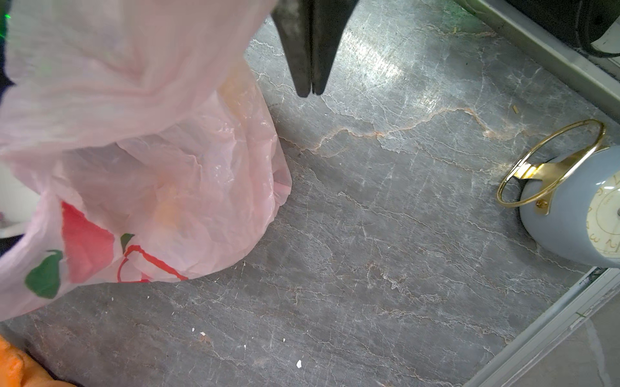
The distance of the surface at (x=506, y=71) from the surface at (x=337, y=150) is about 16.1 cm.
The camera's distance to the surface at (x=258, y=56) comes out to 22.3 cm.
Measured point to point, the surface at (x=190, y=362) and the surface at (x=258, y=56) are 37.2 cm apart.
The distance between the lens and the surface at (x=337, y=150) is 22.5 cm.
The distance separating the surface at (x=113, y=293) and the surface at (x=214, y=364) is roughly 16.8 cm.
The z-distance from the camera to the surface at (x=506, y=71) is 19.3 cm.
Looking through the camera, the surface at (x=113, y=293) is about 30.0 cm away.
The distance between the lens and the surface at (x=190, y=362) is 29.7 cm.
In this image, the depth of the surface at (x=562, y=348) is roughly 24.3 cm.
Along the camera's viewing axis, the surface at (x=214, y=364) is 29.1 cm out.
